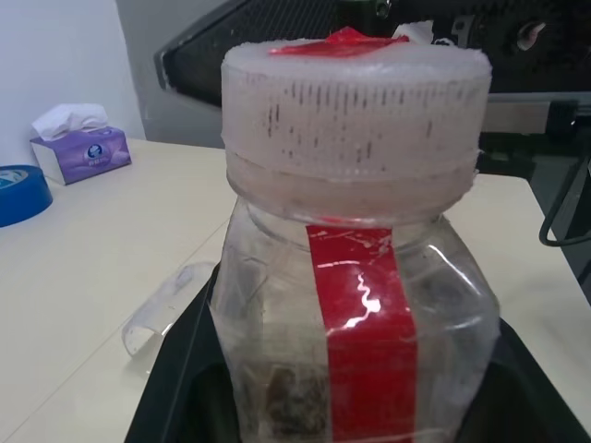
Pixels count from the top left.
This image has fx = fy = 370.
> For this image, determine the depth of the point at (x=57, y=376). Report lengths in cm.
27.4
> Which is closer: the point at (x=6, y=232), the point at (x=41, y=389)?
point at (x=41, y=389)
> I want to know how far the point at (x=160, y=365) is from the camera. Report lengths in cm.
6.2
> Estimate depth: the point at (x=228, y=397). Report lengths in cm.
6.2
> distance camera the point at (x=225, y=350)
Report lengths in cm.
6.1
> depth from camera for the point at (x=4, y=345)
Report lengths in cm.
30.0
